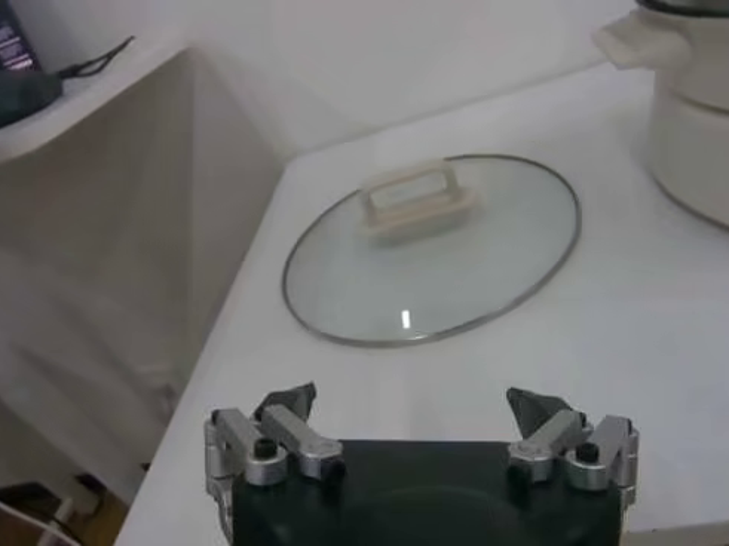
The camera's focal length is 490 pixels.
What's the z-distance of the spot at (122, 180) from the camera (cm)? A rough figure will do.
80 centimetres.
Determine whether the spot at (444, 178) or the spot at (250, 205) is closer to the camera.
The spot at (444, 178).
Depth of the spot at (538, 143) from the viewer (cm)? A rough figure will do.
52 centimetres.
Is the camera closer to the spot at (135, 482) than to the spot at (475, 321)?
No.
